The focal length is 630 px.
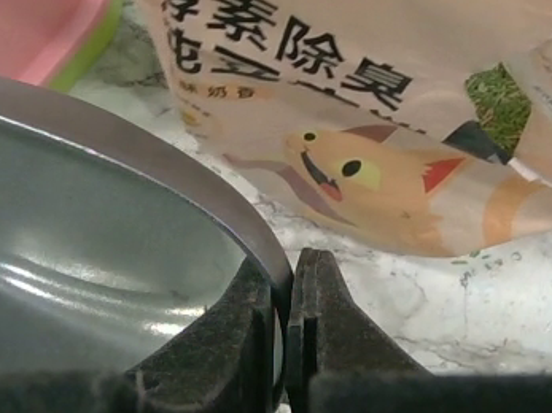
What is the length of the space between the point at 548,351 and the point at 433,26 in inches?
11.25

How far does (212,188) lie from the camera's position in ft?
0.435

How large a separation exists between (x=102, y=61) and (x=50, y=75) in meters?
0.087

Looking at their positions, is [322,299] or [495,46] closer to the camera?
[322,299]

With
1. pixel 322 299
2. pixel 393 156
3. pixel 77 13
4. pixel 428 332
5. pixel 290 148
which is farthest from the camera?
pixel 428 332

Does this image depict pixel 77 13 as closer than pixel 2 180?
No

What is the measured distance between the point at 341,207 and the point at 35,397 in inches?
11.54

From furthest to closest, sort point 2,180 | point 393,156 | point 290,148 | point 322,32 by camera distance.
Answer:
point 290,148, point 393,156, point 322,32, point 2,180

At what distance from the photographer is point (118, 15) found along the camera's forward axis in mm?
425

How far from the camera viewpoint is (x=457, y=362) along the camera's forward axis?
0.397 meters

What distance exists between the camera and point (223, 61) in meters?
0.242

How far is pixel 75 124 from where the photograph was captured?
0.129m

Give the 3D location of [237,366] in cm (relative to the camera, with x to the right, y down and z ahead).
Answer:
(-0.5, 2.1, 8.2)

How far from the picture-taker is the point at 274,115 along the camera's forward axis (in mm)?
281

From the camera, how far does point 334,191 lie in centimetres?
31.6

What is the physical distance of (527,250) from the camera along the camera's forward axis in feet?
1.284

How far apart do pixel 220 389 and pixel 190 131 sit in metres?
0.243

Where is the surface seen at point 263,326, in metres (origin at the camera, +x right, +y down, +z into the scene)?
(-0.002, 0.019, 0.099)

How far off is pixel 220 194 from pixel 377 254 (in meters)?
0.286

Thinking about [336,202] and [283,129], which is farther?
[336,202]

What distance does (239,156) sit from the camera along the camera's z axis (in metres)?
0.315

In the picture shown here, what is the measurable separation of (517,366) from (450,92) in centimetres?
25.3

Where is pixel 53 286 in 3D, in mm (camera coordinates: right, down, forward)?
(-57, 21, 166)
